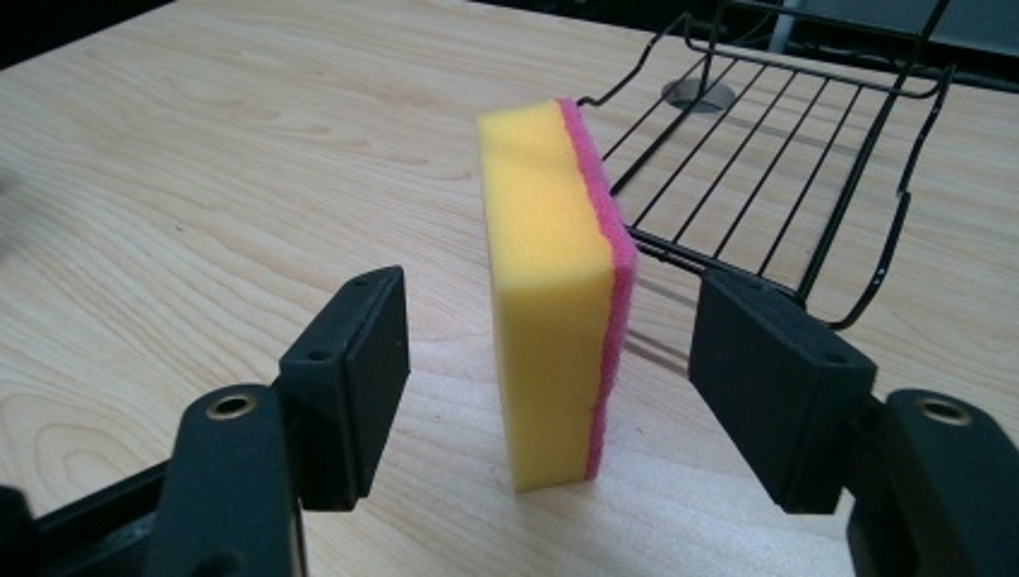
I'd like to know the width of the sponge. Answer in cm.
Answer: 2.9 centimeters or so.
Give me the longest visible dimension of the sponge. Answer in cm.
Answer: About 12.4 centimeters, I think.
Give me the depth of the rack seen at (x=741, y=159). Answer in cm.
Answer: Approximately 30.8 centimeters.
Let me know the depth of the sponge. Answer in cm.
Answer: Looks like 10.9 centimeters.
The rack seen at (x=741, y=159) and the sponge seen at (x=561, y=246): distance? Answer in cm.
Answer: ~24.5 centimeters
